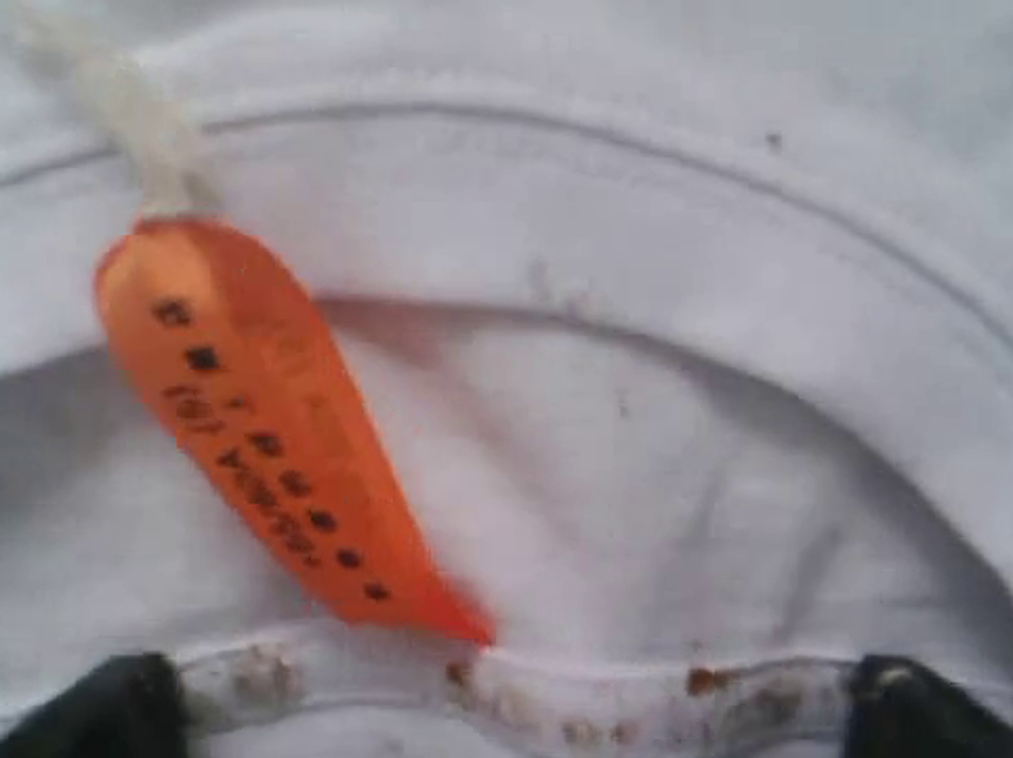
the orange neck tag len: 2.0 inches
the orange neck tag width: 0.6 inches
which farther the orange neck tag or the ribbed collar: the ribbed collar
